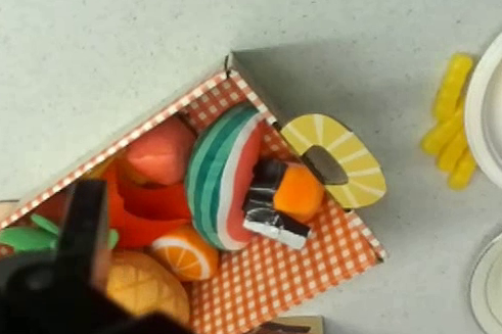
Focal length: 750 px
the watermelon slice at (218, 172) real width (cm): 4.9
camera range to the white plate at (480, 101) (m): 0.533
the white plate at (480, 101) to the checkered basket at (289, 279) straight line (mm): 189
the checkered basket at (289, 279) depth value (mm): 565
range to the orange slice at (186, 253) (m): 0.609
